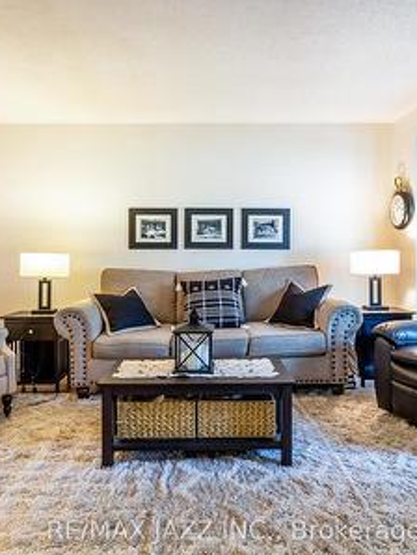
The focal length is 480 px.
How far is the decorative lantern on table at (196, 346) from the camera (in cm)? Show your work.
Edges: (193, 308), (194, 374)
Actual span ≈ 36.9 cm
Apparent span = sqrt((194 - 193)^2 + (374 - 308)^2) = 66 px
Distance from the camera = focal length * actual span / apparent span = 480 * 36.9 / 66 = 268.4 cm
